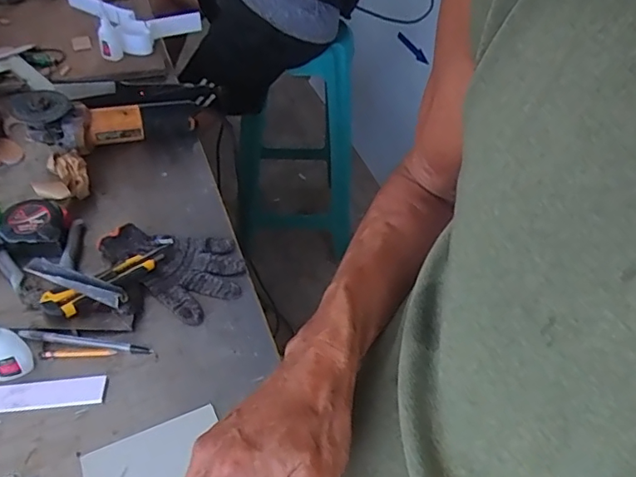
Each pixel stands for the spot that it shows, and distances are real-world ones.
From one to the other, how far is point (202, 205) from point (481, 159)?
0.569m

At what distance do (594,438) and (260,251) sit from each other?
140.5 centimetres

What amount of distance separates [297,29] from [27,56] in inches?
22.50

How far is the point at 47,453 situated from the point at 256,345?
0.791ft

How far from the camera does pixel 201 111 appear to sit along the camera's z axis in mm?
901

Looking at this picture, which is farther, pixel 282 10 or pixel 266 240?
pixel 266 240

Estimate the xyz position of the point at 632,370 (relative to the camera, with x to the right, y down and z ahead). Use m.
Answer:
(0.114, 0.048, 0.197)

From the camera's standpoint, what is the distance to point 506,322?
9.76 inches

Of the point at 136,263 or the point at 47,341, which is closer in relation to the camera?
the point at 47,341

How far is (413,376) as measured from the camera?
0.299 m

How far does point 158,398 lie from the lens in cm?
56.1

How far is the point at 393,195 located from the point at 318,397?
0.661 ft

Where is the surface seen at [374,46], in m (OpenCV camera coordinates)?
(0.186, -0.636, 1.743)

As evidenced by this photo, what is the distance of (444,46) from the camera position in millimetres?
335

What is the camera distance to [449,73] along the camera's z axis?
0.337m

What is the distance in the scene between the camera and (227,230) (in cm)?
73.4

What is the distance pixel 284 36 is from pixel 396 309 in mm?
977

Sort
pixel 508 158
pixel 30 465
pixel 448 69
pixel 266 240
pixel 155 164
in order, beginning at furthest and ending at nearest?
pixel 266 240 > pixel 155 164 > pixel 30 465 > pixel 448 69 > pixel 508 158

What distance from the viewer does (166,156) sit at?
2.790ft

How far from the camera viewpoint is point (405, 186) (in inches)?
17.06

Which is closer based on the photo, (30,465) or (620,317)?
(620,317)

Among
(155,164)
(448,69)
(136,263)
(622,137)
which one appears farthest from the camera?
(155,164)

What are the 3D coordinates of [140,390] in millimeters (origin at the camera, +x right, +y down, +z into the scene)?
(-196, 168, 566)
